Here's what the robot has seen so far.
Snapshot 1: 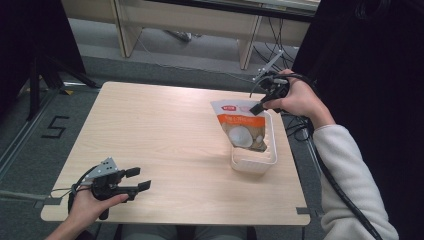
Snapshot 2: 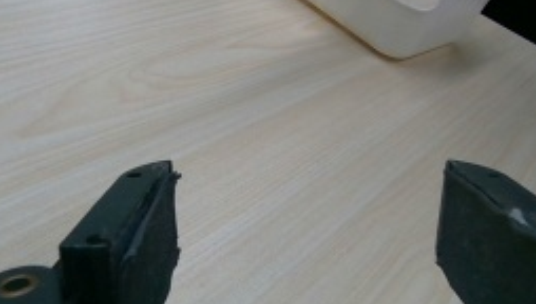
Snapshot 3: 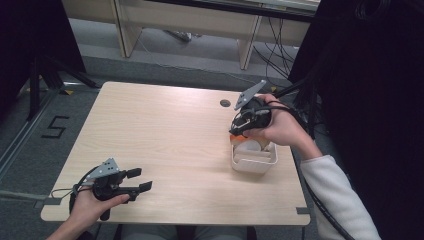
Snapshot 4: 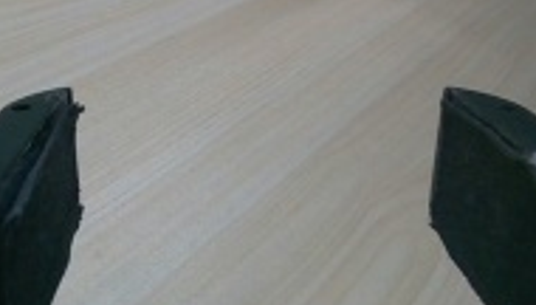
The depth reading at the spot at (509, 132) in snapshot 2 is 353 mm.
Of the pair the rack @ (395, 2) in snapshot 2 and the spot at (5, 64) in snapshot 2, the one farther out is the rack @ (395, 2) in snapshot 2.
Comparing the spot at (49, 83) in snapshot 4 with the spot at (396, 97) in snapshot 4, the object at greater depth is the spot at (396, 97) in snapshot 4.
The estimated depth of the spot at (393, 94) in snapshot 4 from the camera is 295 mm.
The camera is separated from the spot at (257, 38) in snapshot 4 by 287 mm.
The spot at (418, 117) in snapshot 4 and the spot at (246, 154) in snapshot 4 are 96 mm apart.
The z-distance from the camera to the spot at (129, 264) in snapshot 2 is 71 mm.
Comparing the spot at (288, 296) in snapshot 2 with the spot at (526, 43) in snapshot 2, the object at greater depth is the spot at (526, 43) in snapshot 2.
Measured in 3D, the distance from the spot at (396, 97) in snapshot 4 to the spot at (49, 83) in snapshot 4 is 159 mm.
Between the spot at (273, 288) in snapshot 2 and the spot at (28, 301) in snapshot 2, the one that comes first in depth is the spot at (28, 301) in snapshot 2.
